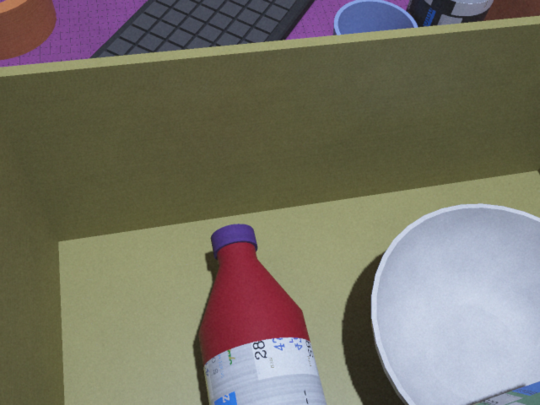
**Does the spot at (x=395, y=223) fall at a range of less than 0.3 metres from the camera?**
no

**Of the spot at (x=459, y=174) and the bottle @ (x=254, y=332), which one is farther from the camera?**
the spot at (x=459, y=174)

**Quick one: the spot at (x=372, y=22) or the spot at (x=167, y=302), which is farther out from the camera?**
the spot at (x=372, y=22)

